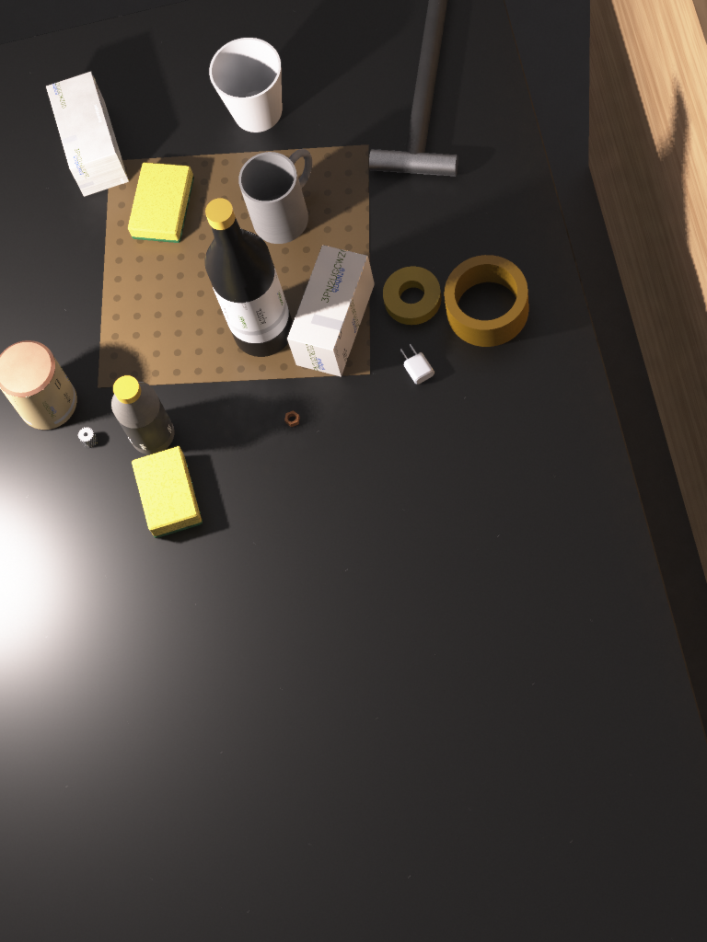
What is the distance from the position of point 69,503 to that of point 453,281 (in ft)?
1.767

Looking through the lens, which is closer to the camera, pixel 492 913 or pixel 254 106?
pixel 492 913

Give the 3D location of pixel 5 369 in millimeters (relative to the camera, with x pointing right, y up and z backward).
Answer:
(-413, 121, -2170)

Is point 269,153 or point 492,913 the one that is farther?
point 269,153

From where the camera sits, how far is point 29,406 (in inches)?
85.97

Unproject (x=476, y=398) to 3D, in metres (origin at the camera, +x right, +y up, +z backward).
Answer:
(0.148, 0.087, -2.206)

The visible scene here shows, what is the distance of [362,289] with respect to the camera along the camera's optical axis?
2222 mm

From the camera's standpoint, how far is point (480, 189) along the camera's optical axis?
7.576 feet

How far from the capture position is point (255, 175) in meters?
2.273

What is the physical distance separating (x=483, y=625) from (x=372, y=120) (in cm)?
69.4

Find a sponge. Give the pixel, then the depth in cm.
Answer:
[167,492], 217.3 cm

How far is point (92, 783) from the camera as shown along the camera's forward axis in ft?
6.853

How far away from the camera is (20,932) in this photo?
80.18 inches

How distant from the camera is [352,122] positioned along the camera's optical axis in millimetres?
2366

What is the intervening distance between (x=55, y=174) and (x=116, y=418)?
36.4cm

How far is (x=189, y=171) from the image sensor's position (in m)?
2.336

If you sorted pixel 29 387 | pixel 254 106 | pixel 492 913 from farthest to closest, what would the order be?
1. pixel 254 106
2. pixel 29 387
3. pixel 492 913

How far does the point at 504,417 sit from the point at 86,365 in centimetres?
52.7
